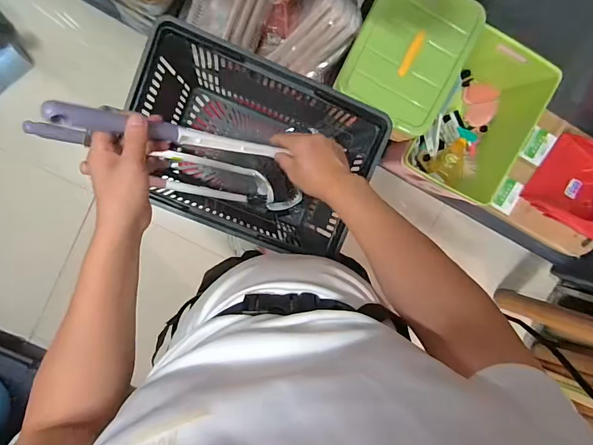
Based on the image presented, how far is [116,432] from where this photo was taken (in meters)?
0.251

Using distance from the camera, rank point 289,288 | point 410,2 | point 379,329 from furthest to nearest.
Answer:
1. point 410,2
2. point 289,288
3. point 379,329

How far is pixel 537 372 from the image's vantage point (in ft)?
0.964

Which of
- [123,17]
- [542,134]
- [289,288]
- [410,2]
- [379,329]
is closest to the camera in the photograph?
[379,329]

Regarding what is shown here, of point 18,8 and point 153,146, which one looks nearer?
point 153,146

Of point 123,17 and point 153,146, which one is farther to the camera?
point 123,17

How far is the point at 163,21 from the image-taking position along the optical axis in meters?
0.662

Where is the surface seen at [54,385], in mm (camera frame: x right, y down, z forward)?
(-243, 163, 350)

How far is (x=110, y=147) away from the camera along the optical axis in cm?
41.7

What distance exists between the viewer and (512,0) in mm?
1445

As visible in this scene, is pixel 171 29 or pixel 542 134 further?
pixel 542 134

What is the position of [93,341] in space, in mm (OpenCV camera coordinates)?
(-215, 126, 373)

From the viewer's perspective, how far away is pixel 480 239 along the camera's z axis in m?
1.599

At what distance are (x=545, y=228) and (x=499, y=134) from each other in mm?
468

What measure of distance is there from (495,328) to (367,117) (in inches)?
19.52

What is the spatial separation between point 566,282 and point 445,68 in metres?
1.249

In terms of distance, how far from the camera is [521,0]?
1422 mm

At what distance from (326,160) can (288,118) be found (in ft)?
1.476

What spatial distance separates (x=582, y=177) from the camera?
4.585 feet

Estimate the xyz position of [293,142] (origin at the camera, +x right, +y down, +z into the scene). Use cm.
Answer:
(-0.7, -11.3, 54.1)

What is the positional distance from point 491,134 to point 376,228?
3.346ft

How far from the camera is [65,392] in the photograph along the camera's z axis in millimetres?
350

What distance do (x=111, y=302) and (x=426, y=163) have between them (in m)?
1.088
